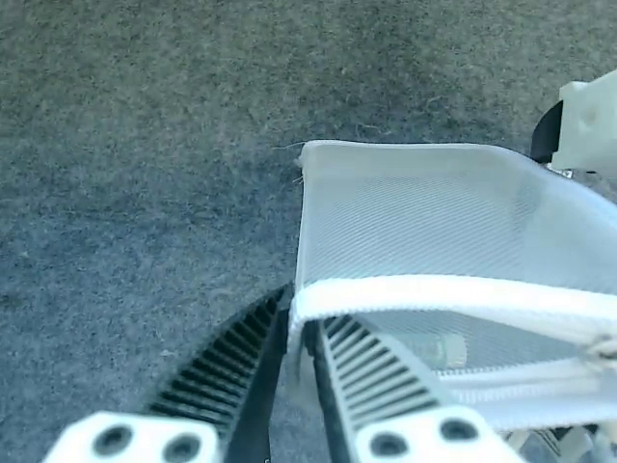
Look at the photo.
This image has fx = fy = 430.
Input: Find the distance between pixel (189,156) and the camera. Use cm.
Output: 29 centimeters
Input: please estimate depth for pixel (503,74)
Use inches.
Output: 12 inches
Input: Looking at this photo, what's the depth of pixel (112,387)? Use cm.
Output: 26 centimeters
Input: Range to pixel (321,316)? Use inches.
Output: 4 inches
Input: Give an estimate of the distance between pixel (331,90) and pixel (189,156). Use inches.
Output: 4 inches
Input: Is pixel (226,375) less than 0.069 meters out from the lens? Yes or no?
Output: No
